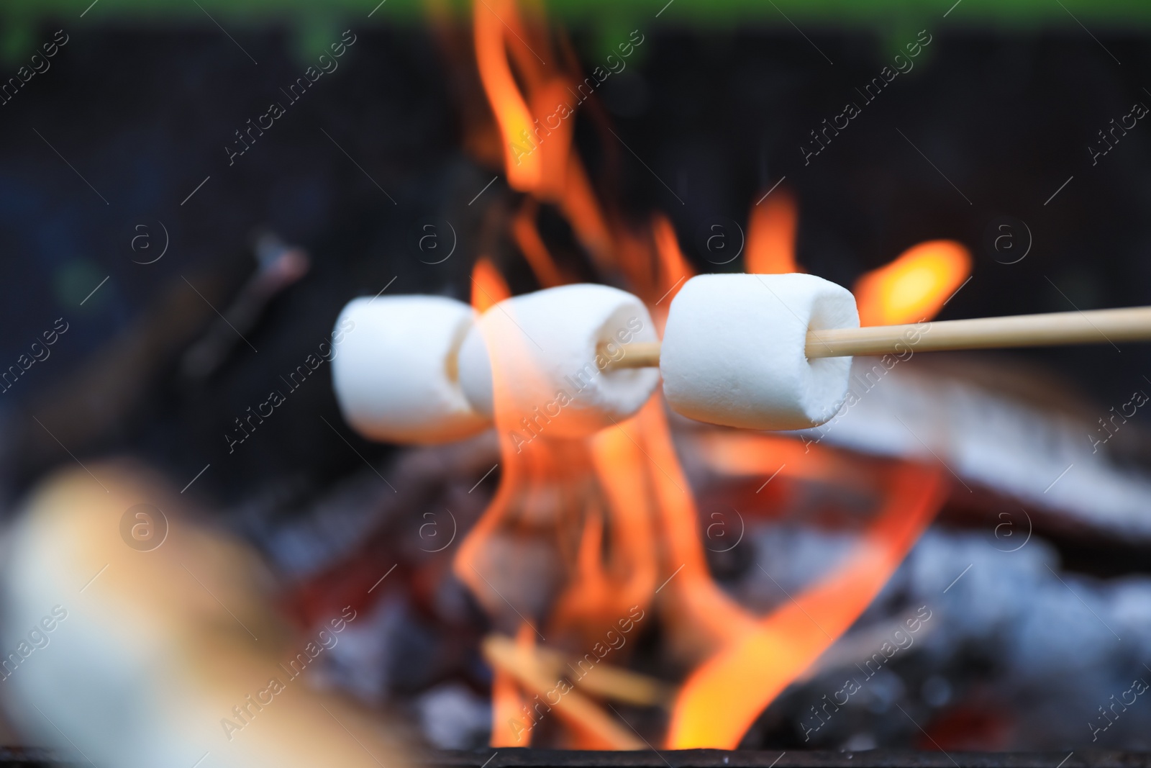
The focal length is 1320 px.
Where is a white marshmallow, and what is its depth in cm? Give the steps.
Position in the image: (558, 359)
Edge pixels: (460, 373), (655, 339)
Size in pixels = sqrt((655 - 460)**2 + (373 - 339)**2) = 198 px
True size ~ 3.6 cm
Distance = focal length * true size / size in pixels = 1320 * 3.6 / 198 = 24.0 cm
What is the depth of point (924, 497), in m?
0.316
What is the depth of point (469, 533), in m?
0.327
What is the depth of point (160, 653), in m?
0.277
